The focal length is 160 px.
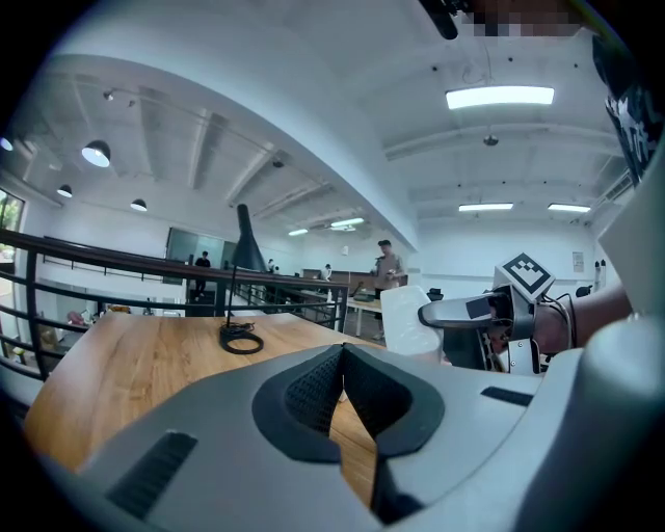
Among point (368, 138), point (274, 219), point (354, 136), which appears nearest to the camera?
point (354, 136)

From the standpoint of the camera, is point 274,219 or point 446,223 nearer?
point 446,223

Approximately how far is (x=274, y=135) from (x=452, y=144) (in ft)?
8.937

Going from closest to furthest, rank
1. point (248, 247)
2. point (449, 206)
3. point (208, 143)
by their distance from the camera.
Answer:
point (248, 247)
point (208, 143)
point (449, 206)

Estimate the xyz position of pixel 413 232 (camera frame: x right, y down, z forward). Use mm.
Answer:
(2088, -969, 4115)

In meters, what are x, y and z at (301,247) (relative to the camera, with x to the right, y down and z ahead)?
(-1.489, -0.810, 6.532)

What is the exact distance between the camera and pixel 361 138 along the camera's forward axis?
202.0 centimetres

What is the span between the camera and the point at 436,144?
6.803 ft

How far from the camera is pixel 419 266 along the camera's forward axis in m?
4.681

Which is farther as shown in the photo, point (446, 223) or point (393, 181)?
point (446, 223)

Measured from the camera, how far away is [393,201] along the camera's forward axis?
2981 millimetres

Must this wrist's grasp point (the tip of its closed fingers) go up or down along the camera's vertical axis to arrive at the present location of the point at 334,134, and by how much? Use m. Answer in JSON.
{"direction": "up", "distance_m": 1.625}

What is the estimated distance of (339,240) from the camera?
19.988ft

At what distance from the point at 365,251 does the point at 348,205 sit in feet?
5.707

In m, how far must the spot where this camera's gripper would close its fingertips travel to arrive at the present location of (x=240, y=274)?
1.027

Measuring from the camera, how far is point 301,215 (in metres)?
5.944

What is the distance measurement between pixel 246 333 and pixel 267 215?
6382 millimetres

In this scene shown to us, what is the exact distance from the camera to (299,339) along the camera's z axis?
0.647 meters

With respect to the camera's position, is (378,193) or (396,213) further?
(396,213)

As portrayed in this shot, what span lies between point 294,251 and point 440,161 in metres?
5.639

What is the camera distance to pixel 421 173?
9.852ft

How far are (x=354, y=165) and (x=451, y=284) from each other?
4251 mm

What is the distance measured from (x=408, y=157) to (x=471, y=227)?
304.1 cm

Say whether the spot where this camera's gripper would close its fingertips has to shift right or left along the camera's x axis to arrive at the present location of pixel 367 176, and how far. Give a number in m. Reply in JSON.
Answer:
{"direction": "right", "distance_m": 0.436}

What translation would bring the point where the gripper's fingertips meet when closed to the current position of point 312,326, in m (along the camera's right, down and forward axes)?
(-0.147, 0.276, 0.730)

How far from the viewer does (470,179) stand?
2700 mm

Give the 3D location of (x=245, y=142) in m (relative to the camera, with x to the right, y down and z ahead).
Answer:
(-2.043, -2.776, 2.719)
